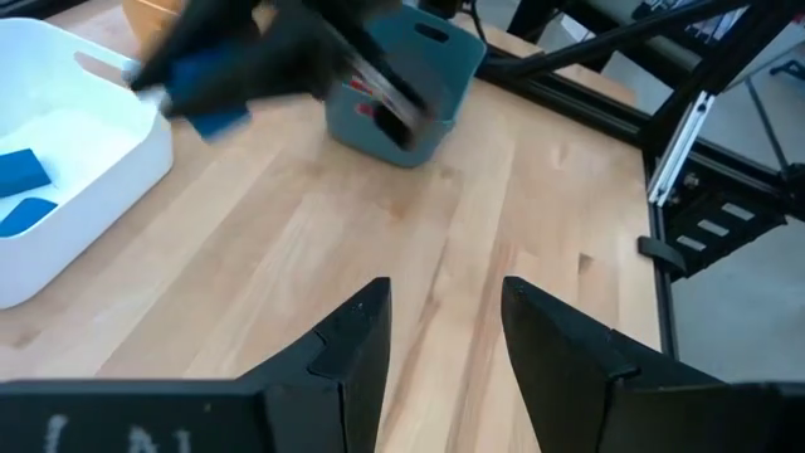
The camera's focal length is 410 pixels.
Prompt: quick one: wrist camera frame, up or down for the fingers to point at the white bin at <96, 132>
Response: up

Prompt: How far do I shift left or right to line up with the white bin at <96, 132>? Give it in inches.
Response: left: 11.4 in

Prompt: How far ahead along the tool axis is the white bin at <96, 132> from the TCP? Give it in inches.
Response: 10.7 in

